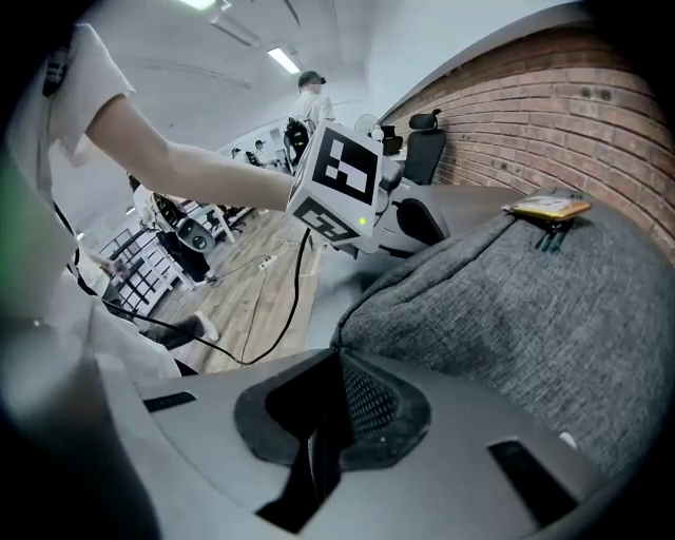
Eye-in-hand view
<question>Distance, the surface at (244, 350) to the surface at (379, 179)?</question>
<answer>~1297 millimeters</answer>
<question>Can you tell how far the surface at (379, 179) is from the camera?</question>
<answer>~120 millimeters</answer>
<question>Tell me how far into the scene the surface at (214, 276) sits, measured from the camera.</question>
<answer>~1742 millimeters</answer>
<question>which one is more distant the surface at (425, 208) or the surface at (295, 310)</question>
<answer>the surface at (295, 310)</answer>
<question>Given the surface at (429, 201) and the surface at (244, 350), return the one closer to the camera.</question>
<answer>the surface at (429, 201)</answer>
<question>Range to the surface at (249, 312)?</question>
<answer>~1233 millimeters</answer>
